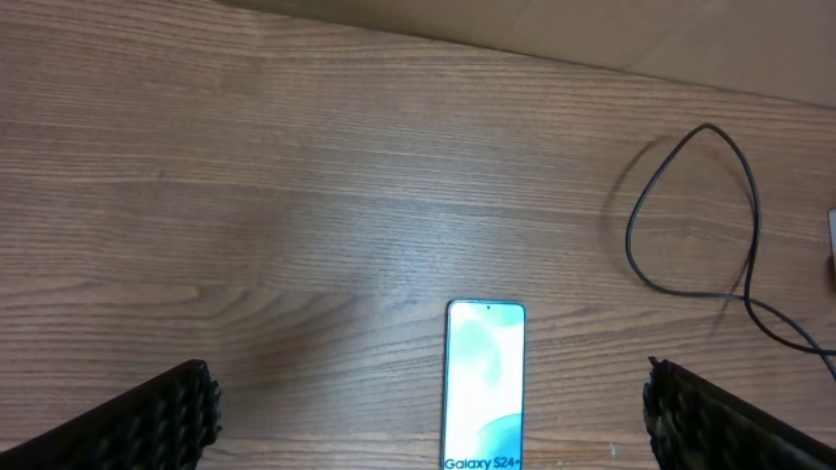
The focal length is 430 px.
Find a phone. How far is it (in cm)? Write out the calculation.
Position in the image: (486, 324)
Endpoints: (445, 383), (522, 386)
Apparent span = √((522 - 445)² + (386 - 383)²) = 77 px
Real span ≈ 7.3 cm
Distance from the camera = focal length × real span / apparent span = 430 × 7.3 / 77 = 40.8 cm
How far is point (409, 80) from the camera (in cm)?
41.1
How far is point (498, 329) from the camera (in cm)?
39.4
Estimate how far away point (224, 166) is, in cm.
36.9
